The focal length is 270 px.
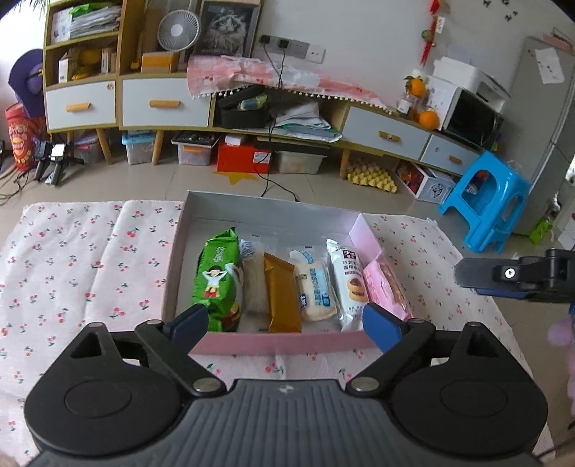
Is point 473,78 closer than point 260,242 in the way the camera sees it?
No

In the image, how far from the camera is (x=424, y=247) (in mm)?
436

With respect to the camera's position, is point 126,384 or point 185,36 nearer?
point 126,384

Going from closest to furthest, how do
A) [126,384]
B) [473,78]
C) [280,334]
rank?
[126,384], [280,334], [473,78]

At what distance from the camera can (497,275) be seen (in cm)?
11.5

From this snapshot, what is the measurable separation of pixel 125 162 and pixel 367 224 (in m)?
1.090

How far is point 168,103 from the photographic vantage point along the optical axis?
0.825m

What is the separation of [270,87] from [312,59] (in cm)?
30.1

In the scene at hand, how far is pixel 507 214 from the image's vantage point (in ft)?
3.708

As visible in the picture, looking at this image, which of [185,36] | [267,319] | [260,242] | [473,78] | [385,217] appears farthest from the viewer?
[473,78]

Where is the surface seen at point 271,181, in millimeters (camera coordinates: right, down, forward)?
(-54, -264, 1103)

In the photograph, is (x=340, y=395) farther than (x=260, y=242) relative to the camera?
No

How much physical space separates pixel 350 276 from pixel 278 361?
5.08 inches

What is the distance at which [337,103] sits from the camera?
1.041 meters

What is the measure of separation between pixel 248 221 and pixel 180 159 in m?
0.855

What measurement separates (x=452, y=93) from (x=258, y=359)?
53.76 inches

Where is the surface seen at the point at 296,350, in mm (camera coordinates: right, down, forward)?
(11, 99, 237)

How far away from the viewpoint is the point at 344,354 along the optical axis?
0.853ft

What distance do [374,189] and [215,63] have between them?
94.4 cm

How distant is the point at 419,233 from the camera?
0.461 metres

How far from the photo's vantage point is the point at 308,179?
1184 mm

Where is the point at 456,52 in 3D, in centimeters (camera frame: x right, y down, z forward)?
(98.3, -109.9, 99.2)

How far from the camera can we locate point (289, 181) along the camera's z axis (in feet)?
3.732
